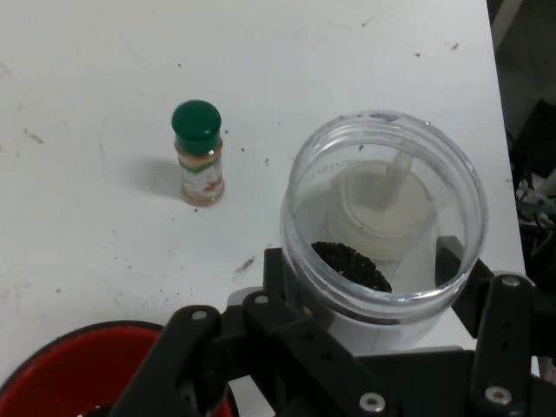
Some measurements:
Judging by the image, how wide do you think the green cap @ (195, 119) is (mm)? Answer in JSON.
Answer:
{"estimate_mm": 34}
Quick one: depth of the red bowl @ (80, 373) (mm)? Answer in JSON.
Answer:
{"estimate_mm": 348}
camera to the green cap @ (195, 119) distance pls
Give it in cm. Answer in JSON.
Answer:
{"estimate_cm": 38.4}
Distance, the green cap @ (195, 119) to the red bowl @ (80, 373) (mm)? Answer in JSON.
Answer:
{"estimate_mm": 190}
